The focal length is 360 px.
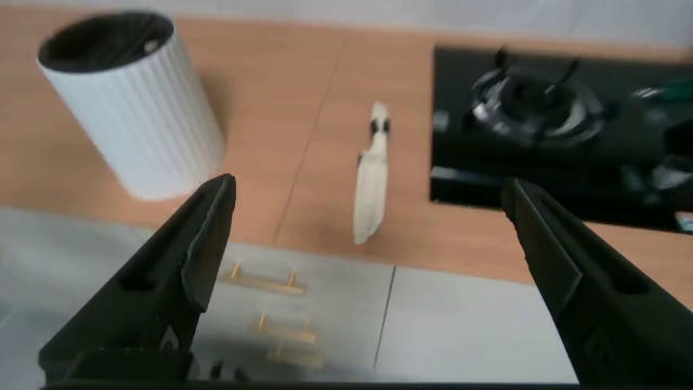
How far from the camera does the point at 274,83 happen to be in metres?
0.683

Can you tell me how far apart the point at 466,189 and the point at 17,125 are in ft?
2.584

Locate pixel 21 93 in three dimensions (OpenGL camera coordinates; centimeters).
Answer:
(-63.9, 20.2, -69.1)

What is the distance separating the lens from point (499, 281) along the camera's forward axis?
47.5 centimetres

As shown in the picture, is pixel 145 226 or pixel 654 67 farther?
pixel 654 67

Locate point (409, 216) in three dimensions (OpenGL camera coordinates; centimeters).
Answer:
(9.1, -2.9, -49.3)

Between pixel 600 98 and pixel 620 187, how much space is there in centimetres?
21.9

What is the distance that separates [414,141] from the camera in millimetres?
581

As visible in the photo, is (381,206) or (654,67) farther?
(654,67)

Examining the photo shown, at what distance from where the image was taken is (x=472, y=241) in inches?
18.50

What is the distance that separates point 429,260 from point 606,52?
0.664m

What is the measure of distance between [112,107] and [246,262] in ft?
0.790

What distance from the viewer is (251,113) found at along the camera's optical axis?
24.85 inches

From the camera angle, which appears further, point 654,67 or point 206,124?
point 654,67

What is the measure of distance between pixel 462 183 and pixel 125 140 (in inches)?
17.63

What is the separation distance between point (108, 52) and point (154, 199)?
0.656 ft

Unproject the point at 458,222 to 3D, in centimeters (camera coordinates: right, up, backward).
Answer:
(15.7, -3.7, -48.6)

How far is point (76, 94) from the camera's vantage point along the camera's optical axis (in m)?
0.358

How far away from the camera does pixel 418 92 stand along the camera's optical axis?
660mm

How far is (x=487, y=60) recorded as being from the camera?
2.366ft

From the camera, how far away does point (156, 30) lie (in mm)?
420
